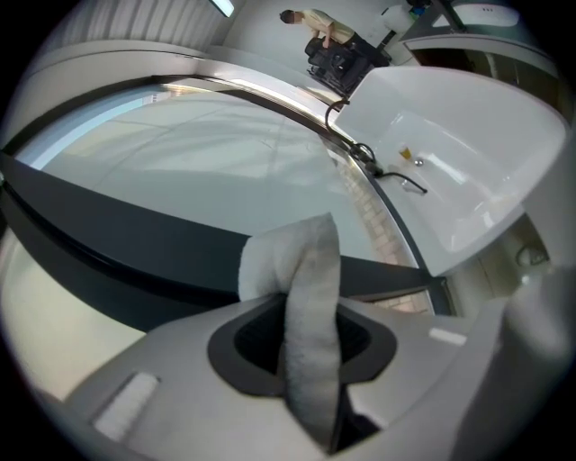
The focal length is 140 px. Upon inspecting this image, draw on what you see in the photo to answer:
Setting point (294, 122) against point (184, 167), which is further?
point (294, 122)

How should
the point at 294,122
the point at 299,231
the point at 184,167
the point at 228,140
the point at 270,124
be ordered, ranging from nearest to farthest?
the point at 299,231, the point at 184,167, the point at 228,140, the point at 270,124, the point at 294,122

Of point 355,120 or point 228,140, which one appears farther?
point 355,120

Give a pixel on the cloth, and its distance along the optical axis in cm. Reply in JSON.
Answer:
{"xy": [304, 289], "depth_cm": 9.4}

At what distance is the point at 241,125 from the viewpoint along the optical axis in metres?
0.550

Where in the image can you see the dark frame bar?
[125,262]

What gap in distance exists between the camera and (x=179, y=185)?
0.236 meters

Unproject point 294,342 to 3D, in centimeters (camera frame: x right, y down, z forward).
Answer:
(0.2, 7.8, 7.6)

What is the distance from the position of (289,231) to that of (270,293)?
0.053 m

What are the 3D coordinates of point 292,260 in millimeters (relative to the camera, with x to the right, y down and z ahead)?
(1, 26, 103)

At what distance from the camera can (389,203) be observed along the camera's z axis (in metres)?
0.458

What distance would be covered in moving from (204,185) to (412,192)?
841 mm

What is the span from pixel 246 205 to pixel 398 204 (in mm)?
516

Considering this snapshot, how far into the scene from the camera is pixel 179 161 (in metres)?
0.270

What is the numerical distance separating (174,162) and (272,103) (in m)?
1.352

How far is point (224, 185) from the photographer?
29.7 cm

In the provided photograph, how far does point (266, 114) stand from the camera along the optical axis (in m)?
0.875

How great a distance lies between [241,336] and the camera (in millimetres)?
57

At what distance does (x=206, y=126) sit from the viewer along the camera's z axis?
16.57 inches
